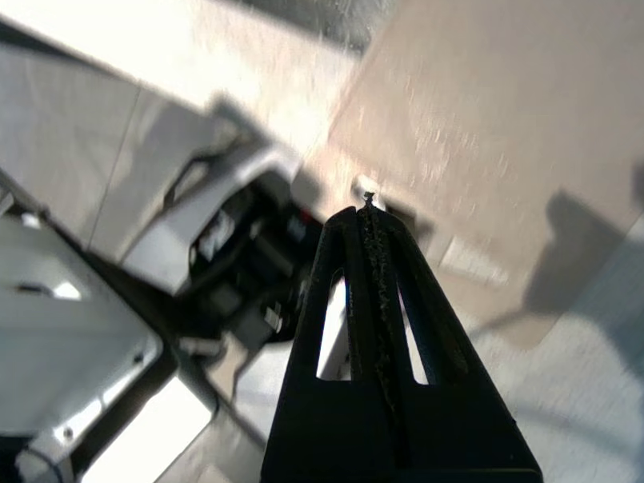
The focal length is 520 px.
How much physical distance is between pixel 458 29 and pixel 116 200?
118.1cm

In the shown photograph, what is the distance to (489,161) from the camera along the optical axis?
1.394 feet

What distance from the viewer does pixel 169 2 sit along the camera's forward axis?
1.582 feet

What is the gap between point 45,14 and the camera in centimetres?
53.5

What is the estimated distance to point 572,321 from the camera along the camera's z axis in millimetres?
425

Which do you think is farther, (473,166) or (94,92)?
(94,92)

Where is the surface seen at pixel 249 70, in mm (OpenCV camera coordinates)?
(-68, -158, 475)

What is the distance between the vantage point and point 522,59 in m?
0.405

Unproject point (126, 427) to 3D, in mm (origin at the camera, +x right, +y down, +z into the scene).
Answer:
(-196, 187, 510)

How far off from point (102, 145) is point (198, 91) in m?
1.032

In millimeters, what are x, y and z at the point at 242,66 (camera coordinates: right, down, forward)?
(-74, -162, 476)

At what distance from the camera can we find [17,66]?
4.752ft

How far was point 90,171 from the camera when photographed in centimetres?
140.0

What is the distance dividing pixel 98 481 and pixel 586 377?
46.4 cm

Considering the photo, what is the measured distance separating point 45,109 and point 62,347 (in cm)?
126.5

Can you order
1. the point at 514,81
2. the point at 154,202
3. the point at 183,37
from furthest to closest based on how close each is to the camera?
1. the point at 154,202
2. the point at 183,37
3. the point at 514,81

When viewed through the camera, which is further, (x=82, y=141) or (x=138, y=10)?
(x=82, y=141)

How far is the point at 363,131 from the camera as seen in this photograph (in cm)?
45.3

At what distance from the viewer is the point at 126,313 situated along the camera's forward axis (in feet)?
1.728

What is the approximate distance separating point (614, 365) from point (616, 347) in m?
0.015

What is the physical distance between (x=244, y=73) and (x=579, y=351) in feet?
1.250

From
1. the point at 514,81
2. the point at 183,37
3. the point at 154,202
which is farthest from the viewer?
the point at 154,202
